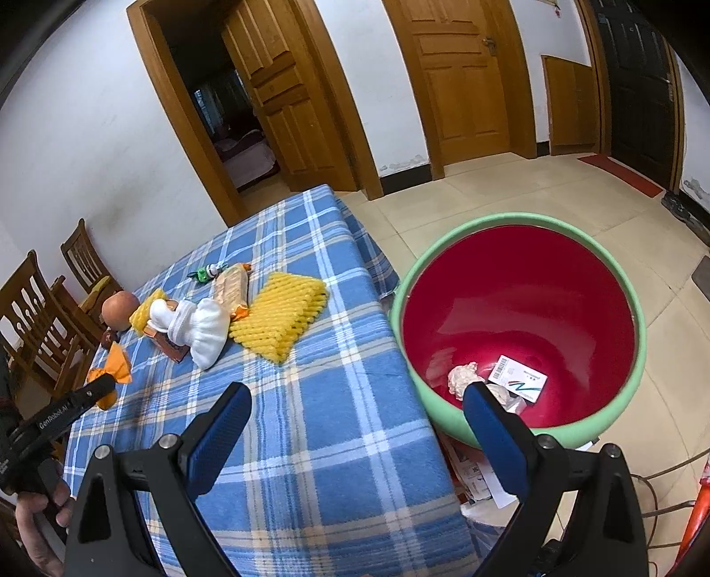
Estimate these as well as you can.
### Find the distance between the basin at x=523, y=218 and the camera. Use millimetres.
247 millimetres

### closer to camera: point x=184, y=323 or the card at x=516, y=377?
Point x=184, y=323

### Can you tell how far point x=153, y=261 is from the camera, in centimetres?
150.9 centimetres

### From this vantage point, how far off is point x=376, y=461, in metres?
0.135 metres

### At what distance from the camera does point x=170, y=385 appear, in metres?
0.227 metres

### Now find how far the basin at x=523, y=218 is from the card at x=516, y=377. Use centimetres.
24.4 centimetres

